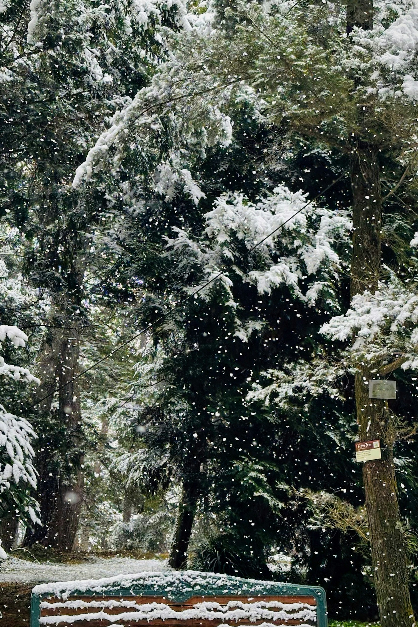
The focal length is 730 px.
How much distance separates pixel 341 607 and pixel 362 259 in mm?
5803

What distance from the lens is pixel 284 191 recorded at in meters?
11.3

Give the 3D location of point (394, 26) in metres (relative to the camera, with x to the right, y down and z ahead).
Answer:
(1.59, -2.47, 6.30)

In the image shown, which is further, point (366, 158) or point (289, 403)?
point (289, 403)

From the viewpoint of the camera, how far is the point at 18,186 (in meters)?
11.5

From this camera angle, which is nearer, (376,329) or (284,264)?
(376,329)

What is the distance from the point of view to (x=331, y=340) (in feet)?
36.4

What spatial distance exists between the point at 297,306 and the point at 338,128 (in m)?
4.54

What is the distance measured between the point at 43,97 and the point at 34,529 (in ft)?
36.9

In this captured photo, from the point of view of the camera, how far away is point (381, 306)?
21.0 ft

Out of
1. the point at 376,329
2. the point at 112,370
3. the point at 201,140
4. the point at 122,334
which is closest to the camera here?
the point at 376,329

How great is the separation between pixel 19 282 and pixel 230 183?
443cm

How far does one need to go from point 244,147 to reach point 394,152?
16.0 ft

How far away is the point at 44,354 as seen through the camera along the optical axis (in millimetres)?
19334

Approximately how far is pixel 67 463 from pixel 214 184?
545 cm

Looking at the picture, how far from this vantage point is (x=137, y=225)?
1194cm

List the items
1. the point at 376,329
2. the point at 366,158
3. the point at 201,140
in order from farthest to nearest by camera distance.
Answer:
the point at 201,140 > the point at 366,158 > the point at 376,329

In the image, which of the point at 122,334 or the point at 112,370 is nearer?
the point at 122,334

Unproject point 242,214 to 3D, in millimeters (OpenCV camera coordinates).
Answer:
(485, -1434, 10632)

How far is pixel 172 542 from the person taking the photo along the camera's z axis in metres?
14.7

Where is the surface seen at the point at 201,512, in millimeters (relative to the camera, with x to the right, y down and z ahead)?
(-122, 3063, 11413)

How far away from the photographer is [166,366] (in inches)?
471

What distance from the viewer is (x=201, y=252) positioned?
36.6ft
